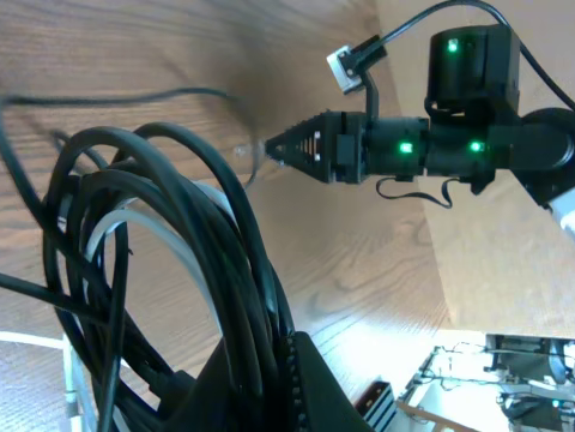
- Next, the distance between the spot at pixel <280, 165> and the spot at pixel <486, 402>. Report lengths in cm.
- distance from the spot at pixel <280, 165> to the spot at pixel <486, 402> is roughly 236.2 cm
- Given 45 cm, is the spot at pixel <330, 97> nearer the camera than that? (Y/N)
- N.
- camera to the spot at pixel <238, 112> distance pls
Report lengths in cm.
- The spot at pixel <238, 112> has a depth from the camera of 50.9 cm.
